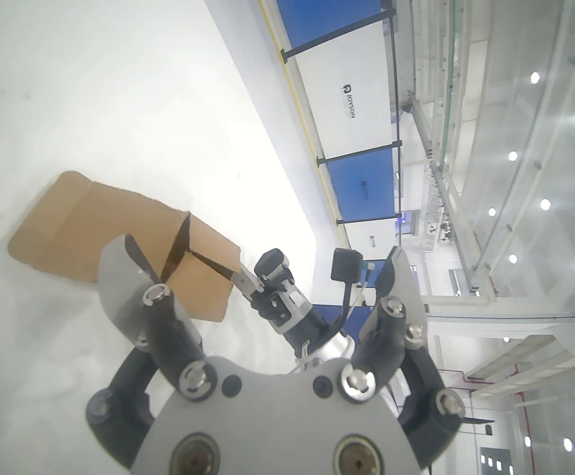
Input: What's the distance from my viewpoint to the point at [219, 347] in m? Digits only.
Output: 0.32
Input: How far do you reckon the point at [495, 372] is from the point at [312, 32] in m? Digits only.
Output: 7.92
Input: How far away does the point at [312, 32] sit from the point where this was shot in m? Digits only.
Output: 2.30
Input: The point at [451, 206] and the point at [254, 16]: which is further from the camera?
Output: point at [451, 206]
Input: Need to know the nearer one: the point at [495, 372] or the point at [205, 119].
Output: point at [205, 119]
